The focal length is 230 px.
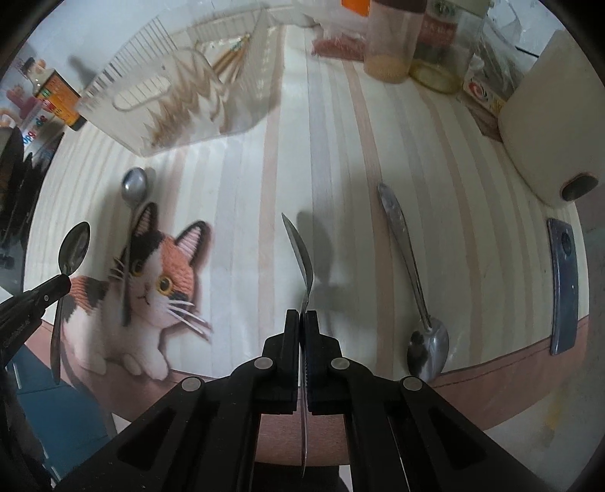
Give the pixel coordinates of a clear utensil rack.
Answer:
[170,94]

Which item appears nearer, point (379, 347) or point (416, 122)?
point (379, 347)

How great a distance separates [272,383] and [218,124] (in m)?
0.202

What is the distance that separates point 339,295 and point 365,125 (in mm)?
152

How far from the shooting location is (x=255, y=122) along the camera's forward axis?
0.191 metres

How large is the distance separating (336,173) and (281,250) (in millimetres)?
75

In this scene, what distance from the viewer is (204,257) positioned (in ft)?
0.566

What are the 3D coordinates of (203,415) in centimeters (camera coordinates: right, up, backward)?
(-3.1, -5.0, -5.7)

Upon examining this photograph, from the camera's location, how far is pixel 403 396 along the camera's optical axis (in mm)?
60

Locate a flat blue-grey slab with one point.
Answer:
(563, 284)

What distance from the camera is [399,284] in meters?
0.158

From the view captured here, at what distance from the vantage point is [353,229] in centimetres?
16.7

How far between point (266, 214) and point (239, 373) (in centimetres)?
12.6

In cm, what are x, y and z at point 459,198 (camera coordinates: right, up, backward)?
(13.8, 5.2, -16.5)

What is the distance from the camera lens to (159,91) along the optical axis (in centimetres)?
11.7

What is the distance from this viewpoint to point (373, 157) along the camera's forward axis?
0.580 ft

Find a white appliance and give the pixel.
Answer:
(548, 125)

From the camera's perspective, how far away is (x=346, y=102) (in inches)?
7.49

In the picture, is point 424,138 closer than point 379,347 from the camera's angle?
No
